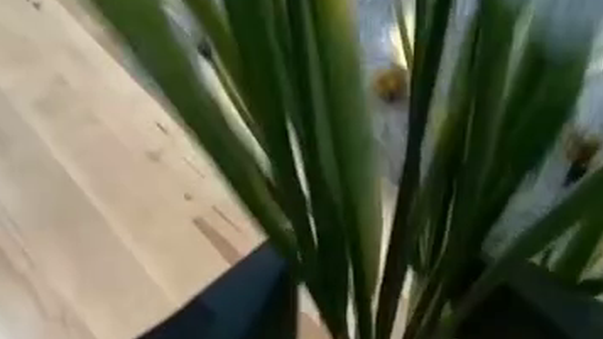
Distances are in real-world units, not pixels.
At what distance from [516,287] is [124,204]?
0.352 meters

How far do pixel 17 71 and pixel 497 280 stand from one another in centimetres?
47.6

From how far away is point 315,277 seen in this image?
87 millimetres

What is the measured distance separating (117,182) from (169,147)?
0.048 meters

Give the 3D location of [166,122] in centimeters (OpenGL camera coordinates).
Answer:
(-10.8, 3.8, -44.5)

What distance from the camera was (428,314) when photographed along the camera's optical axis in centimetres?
9.2

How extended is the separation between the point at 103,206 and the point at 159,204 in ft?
0.124

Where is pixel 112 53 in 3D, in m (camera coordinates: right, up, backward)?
(-0.167, 0.103, -0.490)

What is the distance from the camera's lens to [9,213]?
381 mm

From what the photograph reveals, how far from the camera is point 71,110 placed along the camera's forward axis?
0.443 meters

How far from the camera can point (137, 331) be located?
33.7 centimetres

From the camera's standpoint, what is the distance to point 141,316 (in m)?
0.343

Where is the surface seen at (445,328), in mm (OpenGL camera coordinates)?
(25, -27, -93)

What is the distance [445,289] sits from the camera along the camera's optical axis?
0.295 ft

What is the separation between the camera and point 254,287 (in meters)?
0.078

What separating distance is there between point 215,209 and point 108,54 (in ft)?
0.633

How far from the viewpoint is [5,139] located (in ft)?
1.377
